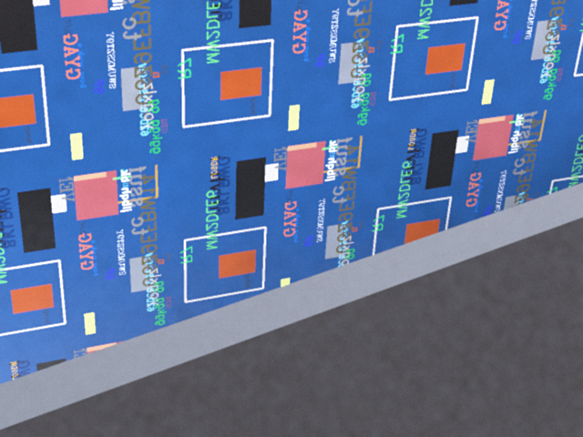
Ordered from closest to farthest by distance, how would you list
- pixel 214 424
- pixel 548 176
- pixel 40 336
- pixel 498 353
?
1. pixel 214 424
2. pixel 498 353
3. pixel 40 336
4. pixel 548 176

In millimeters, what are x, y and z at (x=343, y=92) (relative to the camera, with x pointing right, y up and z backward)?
(29, 69, -623)

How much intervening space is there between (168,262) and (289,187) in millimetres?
81

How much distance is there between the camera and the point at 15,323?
63.7cm

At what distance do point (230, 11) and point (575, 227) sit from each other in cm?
20.9

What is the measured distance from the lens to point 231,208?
642mm

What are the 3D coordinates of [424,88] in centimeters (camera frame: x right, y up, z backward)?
(7.5, 7.3, -64.0)

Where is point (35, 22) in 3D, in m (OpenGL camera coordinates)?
(-0.122, 0.094, -0.541)

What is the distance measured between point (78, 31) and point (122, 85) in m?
0.038

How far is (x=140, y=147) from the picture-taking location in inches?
23.60

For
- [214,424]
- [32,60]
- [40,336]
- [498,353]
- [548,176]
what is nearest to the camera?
[214,424]

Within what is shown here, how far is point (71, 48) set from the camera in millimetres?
555

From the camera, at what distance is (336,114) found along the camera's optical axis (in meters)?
0.629

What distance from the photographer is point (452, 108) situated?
2.146ft

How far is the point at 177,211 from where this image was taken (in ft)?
2.068

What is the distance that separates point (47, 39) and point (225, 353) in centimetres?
22.2

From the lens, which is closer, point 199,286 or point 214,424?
point 214,424

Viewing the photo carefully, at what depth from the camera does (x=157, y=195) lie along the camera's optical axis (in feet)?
2.034

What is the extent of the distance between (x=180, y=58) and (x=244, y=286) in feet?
0.524

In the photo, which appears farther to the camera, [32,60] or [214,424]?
[32,60]

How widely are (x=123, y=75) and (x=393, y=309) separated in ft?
0.698

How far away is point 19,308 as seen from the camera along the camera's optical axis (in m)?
0.631

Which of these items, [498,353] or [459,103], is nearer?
[498,353]
